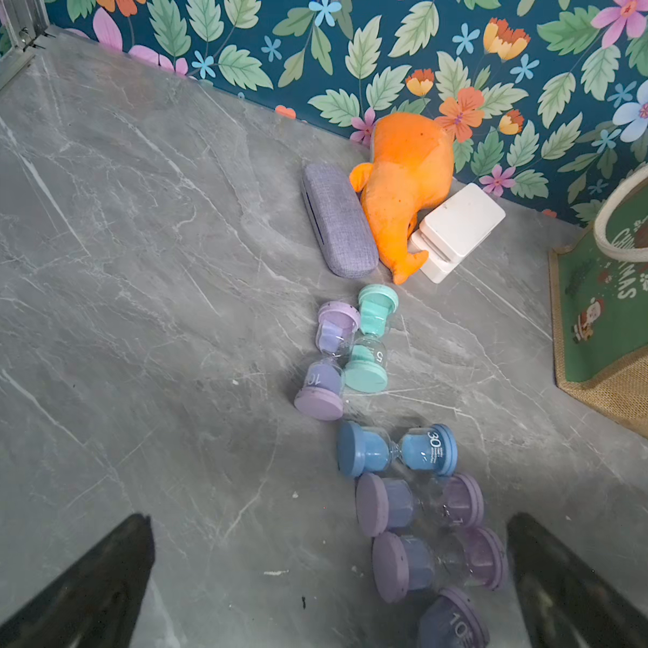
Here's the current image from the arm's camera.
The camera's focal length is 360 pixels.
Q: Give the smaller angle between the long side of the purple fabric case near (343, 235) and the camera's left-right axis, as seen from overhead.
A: 69°.
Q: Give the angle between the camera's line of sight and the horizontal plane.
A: 56°.
